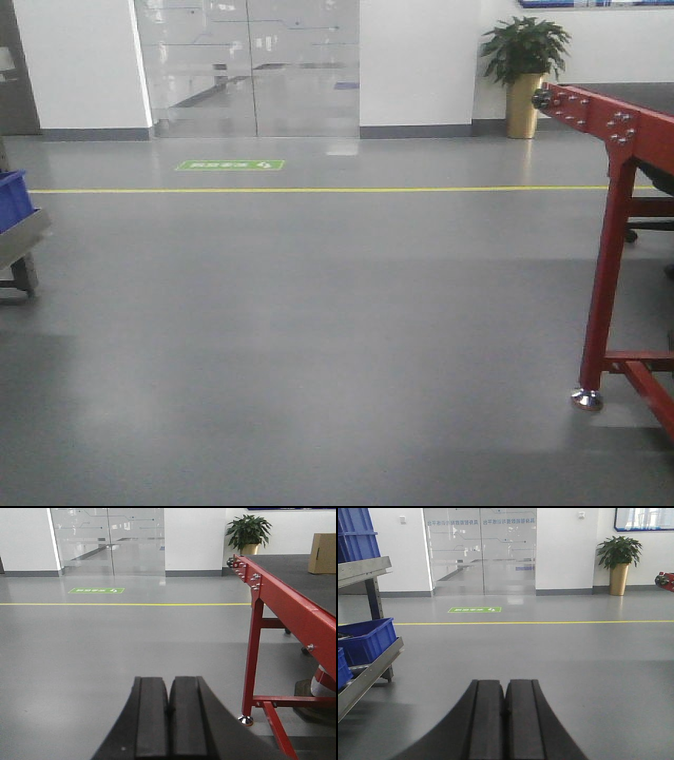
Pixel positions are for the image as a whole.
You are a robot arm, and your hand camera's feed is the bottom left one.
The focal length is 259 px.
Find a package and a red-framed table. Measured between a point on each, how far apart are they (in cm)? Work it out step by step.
Package: at (323, 552), depth ≈ 104.0 cm
Red-framed table: at (283, 597), depth ≈ 85.9 cm
Difference across the image ≈ 30.8 cm
Depth difference = 104.0 − 85.9 = 18.1 cm
Total distance = √(difference across the image² + depth difference²) = √(30.8² + 18.1²) = 35.7 cm
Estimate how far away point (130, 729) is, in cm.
8.9
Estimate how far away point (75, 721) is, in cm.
136.4
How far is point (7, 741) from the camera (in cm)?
125.1
